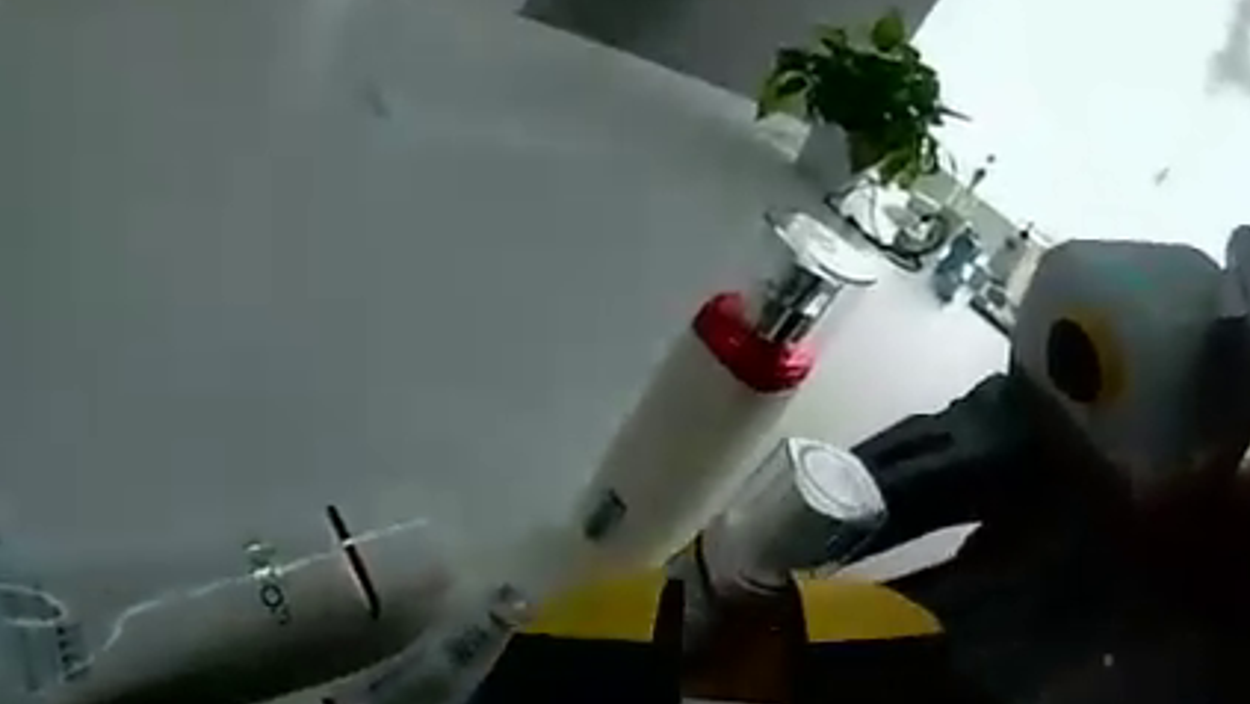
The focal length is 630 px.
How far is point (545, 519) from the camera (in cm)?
25.3
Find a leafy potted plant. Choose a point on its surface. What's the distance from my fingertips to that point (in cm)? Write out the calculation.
Where the fingertips would meet: at (709, 526), depth ≈ 12.4 cm
Leafy potted plant: at (864, 87), depth ≈ 110.8 cm
Ahead = object depth - fingertip depth = 110.8 - 12.4 = 98.4 cm
Right of the fingertips ≈ 27.0 cm
Down from the fingertips ≈ -42.2 cm
Straight-line distance = √(ahead² + right² + down²) = √(98.4² + 27.0² + (-42.2)²) = 110.4 cm
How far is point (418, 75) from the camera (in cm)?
59.6
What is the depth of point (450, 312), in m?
0.33
